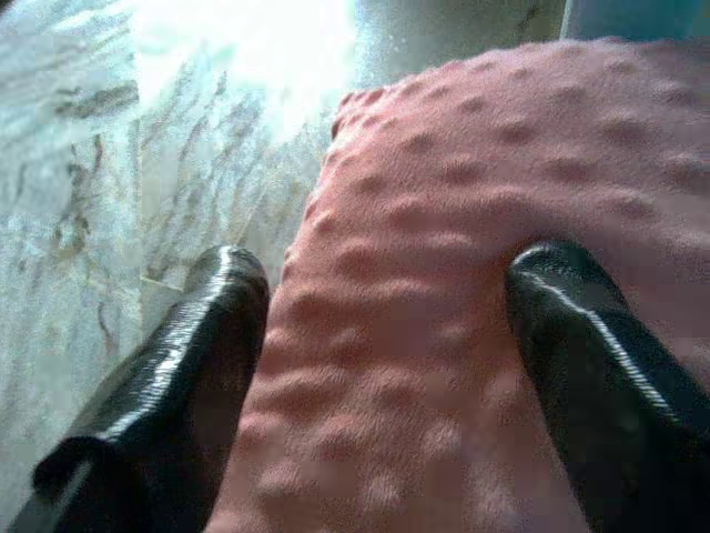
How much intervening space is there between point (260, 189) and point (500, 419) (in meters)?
0.598

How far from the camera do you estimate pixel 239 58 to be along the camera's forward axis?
2.597 ft

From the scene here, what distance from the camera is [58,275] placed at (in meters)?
0.662

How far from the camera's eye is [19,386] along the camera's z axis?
592 millimetres

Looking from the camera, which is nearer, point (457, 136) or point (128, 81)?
point (457, 136)

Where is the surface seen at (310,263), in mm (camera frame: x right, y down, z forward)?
(-14, -2, 126)

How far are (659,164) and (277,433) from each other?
10.9 cm

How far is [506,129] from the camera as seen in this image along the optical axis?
0.402ft

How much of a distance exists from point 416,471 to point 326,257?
2.31 inches

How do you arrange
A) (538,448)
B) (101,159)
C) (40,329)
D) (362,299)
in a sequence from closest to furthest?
(538,448) → (362,299) → (40,329) → (101,159)

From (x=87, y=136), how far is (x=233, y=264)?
862mm

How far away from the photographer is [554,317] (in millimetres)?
79

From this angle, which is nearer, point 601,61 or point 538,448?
point 538,448

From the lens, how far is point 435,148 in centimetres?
12.6

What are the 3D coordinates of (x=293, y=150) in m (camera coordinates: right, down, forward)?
(-0.097, -0.177, 0.662)

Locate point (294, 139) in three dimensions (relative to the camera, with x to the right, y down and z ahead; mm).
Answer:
(-97, -196, 672)

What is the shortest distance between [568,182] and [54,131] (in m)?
0.962

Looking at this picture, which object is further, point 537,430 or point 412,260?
point 412,260

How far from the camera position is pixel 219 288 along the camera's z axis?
82 mm

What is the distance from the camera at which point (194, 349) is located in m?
0.063

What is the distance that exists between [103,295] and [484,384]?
0.655 m

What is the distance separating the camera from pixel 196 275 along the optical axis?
0.325 ft

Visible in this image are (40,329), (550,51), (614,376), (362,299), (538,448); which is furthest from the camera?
(40,329)
